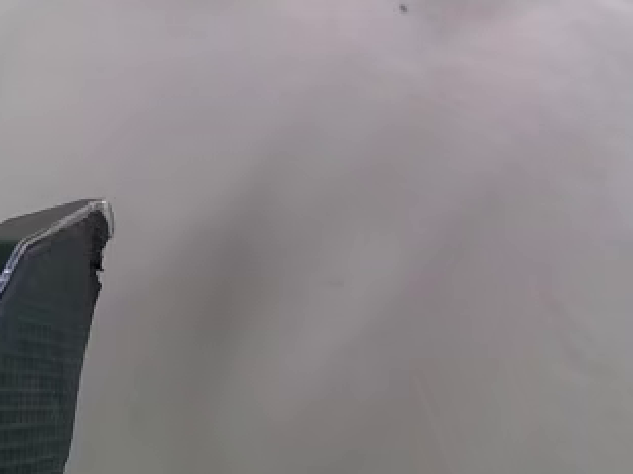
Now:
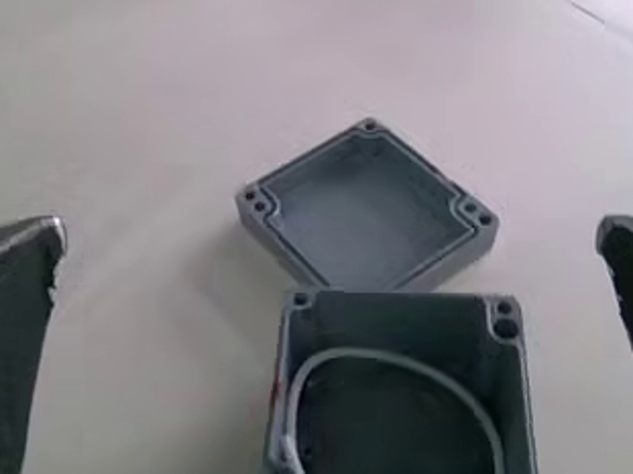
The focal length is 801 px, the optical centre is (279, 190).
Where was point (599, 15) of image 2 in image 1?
out of view
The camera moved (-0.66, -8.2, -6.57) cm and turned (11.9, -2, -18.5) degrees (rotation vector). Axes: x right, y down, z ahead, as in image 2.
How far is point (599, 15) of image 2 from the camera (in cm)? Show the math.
Same point in image 1: out of view, so can't triangulate
Estimated depth ≈ 39.1 cm
